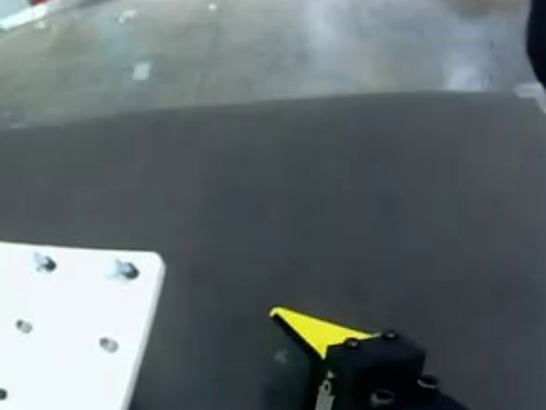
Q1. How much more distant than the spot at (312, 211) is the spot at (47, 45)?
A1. by 195.5 centimeters

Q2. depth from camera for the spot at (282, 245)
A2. Looks like 29.5 centimeters.

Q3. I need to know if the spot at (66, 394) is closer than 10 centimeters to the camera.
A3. no

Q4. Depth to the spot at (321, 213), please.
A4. The camera is 30.8 centimeters from the spot at (321, 213).

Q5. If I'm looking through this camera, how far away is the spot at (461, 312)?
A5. It's about 24.5 centimeters away.

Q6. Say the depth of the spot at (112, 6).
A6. That's 244.9 centimeters.

